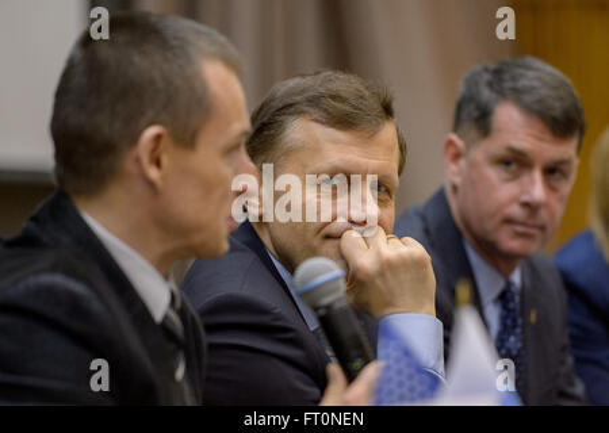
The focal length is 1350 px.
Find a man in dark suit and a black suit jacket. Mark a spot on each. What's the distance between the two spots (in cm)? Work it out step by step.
Man in dark suit: pixel (509, 218), depth ≈ 185.7 cm
Black suit jacket: pixel (535, 303), depth ≈ 187.4 cm
Difference in the image plane ≈ 12.5 cm
Depth difference = 187.4 - 185.7 = 1.7 cm
Total distance = √(difference in the image plane² + depth difference²) = √(12.5² + 1.7²) = 12.6 cm
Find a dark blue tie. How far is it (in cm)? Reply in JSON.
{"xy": [512, 334], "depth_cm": 181.8}
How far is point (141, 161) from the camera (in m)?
1.157
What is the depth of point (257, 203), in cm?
145.1
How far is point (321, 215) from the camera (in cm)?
140.7
